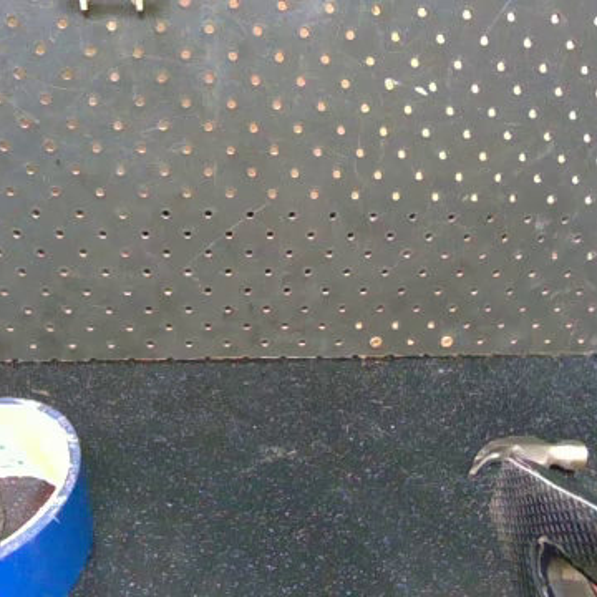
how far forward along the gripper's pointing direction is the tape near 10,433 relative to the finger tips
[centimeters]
Something like 12.6cm.

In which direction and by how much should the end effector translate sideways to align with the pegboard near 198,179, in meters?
0.035m left, roughly.

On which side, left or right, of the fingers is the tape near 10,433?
Left, no doubt.

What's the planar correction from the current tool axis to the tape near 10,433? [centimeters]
Go 11.9cm left and 10.6cm down.

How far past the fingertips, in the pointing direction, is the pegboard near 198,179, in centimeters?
24.1cm in the pointing direction.

